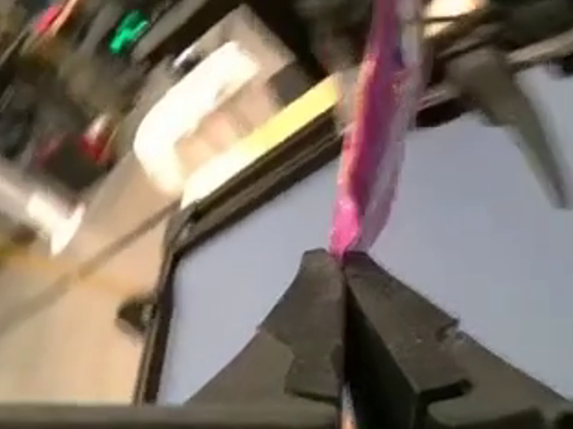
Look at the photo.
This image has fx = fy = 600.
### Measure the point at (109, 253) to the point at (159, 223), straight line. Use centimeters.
Roughly 46.3 centimeters

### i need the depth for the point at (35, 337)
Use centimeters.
Roughly 347.8 centimeters

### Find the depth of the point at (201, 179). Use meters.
Roughly 0.883 meters

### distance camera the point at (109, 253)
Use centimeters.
Roughly 348.3 centimeters

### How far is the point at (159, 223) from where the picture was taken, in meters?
Roughly 3.225 meters

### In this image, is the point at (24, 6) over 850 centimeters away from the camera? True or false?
False

